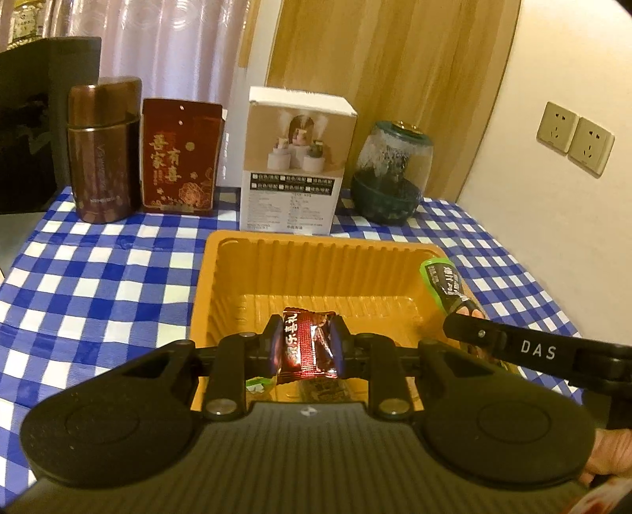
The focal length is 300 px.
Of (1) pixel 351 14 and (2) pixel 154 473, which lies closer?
(2) pixel 154 473

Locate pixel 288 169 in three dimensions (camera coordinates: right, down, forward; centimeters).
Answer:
(-2.6, -10.2, 36.6)

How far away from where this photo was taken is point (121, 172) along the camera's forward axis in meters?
0.333

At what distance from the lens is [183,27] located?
2.857ft

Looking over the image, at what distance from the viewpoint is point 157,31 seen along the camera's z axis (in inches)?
33.77

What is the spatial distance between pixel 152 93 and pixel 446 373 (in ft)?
4.601

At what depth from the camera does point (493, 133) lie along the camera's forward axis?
55.1 cm

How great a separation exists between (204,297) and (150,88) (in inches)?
49.03

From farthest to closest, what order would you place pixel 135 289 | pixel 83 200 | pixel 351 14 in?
pixel 351 14, pixel 83 200, pixel 135 289

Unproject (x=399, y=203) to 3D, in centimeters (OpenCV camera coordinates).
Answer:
(15.0, -7.6, 46.5)

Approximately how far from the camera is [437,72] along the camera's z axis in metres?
0.459

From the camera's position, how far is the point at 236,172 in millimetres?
487

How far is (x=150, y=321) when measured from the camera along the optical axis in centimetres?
25.3

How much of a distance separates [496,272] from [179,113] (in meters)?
0.565

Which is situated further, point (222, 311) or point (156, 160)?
point (156, 160)

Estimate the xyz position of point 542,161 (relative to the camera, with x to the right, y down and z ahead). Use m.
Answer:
(0.475, -0.178, 0.439)

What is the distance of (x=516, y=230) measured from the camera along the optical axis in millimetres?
520

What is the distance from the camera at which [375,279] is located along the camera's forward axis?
1.119ft

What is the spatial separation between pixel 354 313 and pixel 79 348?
293 millimetres

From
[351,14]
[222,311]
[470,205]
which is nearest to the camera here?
[222,311]

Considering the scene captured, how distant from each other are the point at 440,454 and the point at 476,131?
71.3 cm

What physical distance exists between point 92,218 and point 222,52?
1.011 metres

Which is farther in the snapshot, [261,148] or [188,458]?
[261,148]
